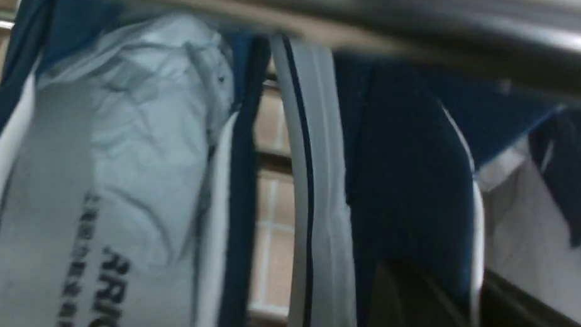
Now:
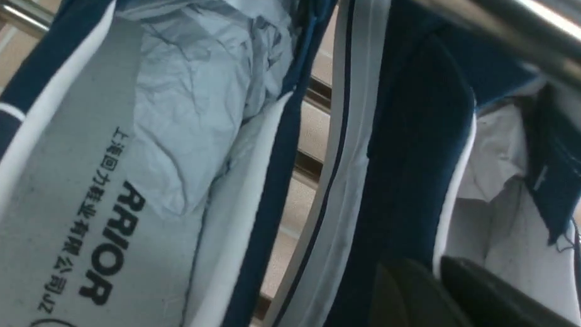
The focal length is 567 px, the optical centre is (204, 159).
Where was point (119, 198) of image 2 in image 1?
[103, 266]
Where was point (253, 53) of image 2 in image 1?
[201, 77]
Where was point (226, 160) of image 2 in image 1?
[204, 193]
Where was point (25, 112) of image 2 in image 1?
out of view
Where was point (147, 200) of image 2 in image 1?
[131, 259]
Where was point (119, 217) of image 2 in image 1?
[107, 286]
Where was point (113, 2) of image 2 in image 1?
[31, 76]
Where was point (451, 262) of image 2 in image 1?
on the gripper
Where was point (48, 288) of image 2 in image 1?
out of view
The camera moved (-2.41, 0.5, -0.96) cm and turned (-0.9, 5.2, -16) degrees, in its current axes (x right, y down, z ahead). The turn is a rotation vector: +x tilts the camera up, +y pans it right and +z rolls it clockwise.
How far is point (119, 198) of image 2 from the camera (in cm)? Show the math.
In image 1: (103, 266)
Lens distortion: small
Corrected for the turn = (103, 266) rotated by (0.9, -5.2, 16) degrees = (25, 219)
Parallax in x = 25 − 119 = -94 px
Pixels from centre = 25 − 204 = -179 px
Depth = (focal length × move right − pixels from centre × move ahead) / parallax = (567 × (-2.41) − (-179) × (-0.96)) / (-94) = (-1366.47 − 171.84) / (-94) = -1538.31 / (-94) = 16.4 cm
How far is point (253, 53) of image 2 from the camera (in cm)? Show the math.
In image 1: (201, 77)
Lens distortion: small
Corrected for the turn = (201, 77) rotated by (0.9, -5.2, 16) degrees = (174, 63)
Parallax in x = 174 − 253 = -79 px
Pixels from centre = 174 − 204 = -30 px
Depth = (focal length × move right − pixels from centre × move ahead) / parallax = (567 × (-2.41) − (-30) × (-0.96)) / (-79) = (-1366.47 − 28.8) / (-79) = -1395.27 / (-79) = 17.7 cm
